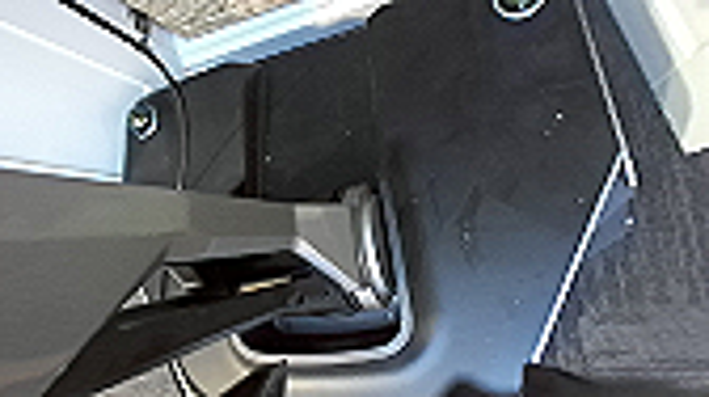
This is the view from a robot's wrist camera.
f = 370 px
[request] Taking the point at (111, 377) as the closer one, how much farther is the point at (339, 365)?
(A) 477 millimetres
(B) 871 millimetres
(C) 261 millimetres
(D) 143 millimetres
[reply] C
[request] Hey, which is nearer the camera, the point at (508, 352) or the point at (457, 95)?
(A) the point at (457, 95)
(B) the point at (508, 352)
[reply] B
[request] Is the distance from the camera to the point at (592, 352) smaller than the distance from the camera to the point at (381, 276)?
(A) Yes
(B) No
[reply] B
